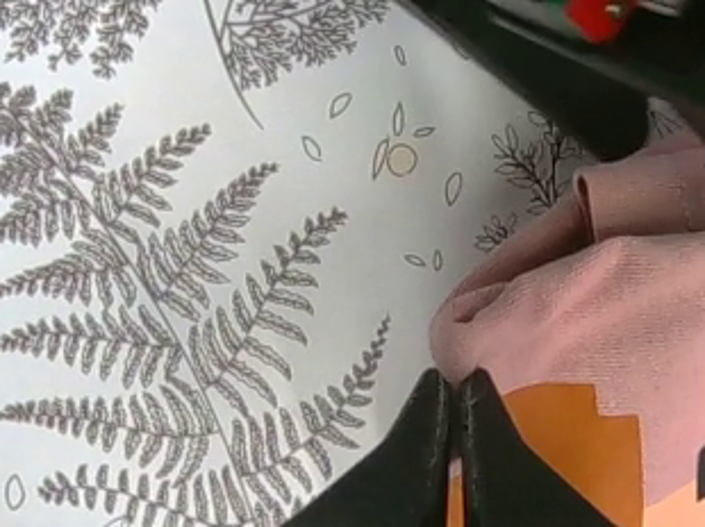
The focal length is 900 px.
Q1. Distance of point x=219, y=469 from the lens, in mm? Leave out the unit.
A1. 231

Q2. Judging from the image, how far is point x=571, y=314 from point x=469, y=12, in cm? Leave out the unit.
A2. 6.6

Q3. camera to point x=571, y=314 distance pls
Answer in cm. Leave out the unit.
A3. 14.2

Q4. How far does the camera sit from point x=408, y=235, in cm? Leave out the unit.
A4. 21.7

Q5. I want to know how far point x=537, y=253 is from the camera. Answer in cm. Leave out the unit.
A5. 15.1

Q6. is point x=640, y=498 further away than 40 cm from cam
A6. Nope

